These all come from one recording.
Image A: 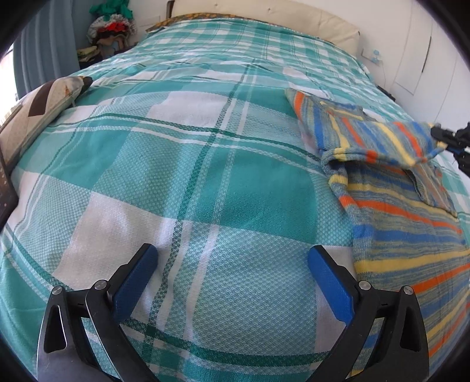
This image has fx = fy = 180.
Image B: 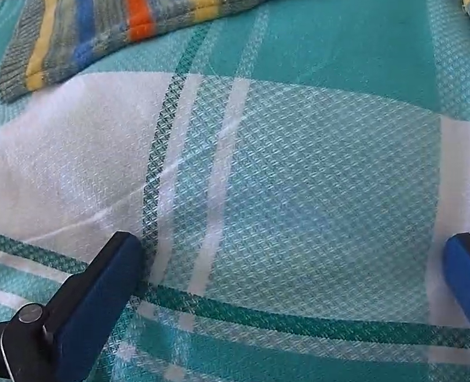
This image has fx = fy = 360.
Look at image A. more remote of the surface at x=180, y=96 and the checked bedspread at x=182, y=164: surface at x=180, y=96
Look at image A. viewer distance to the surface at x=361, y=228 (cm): 10.6
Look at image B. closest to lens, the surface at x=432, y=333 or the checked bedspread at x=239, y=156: surface at x=432, y=333
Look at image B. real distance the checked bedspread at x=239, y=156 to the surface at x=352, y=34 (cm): 6.3
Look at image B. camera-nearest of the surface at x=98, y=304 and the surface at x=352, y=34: surface at x=98, y=304
